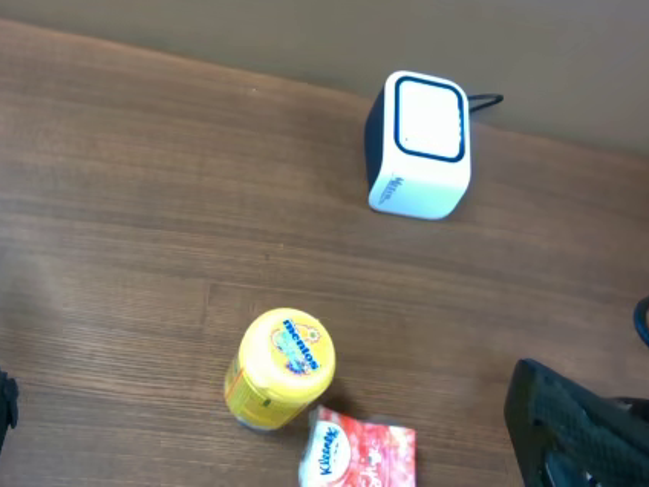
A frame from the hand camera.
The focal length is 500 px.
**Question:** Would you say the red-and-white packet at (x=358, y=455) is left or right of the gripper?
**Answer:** Right.

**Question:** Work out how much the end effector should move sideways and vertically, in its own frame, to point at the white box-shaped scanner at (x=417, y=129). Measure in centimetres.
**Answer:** 14.9 centimetres to the right, 6.3 centimetres down.

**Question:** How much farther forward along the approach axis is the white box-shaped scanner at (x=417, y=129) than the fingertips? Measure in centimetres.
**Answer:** 38.4 centimetres.

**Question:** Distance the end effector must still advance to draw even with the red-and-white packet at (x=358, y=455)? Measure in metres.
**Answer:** 0.149 metres.

